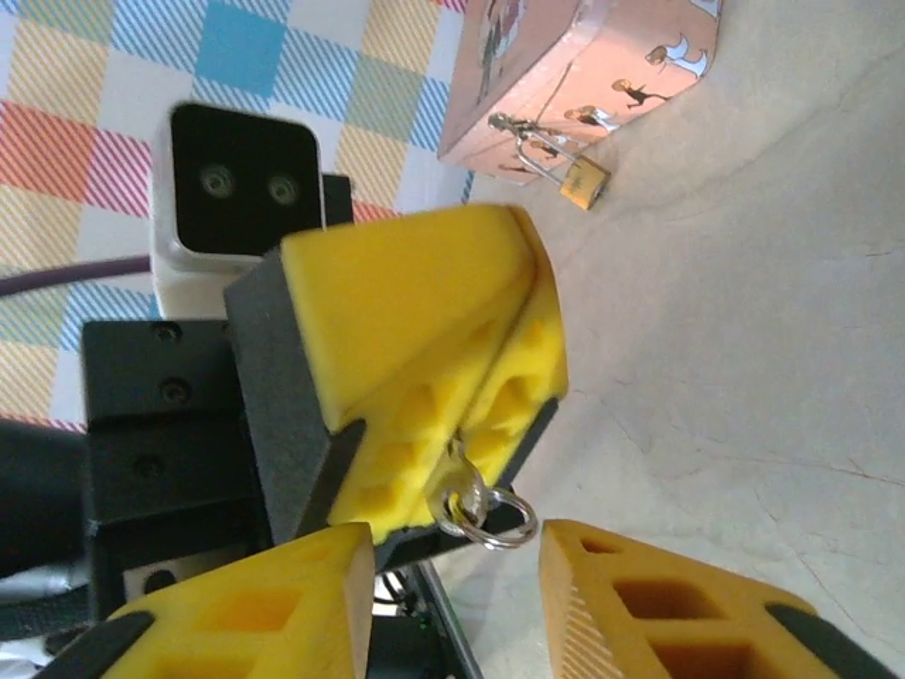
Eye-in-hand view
| claw tip to the pink box at (580, 71) distance | 30.9 centimetres. |
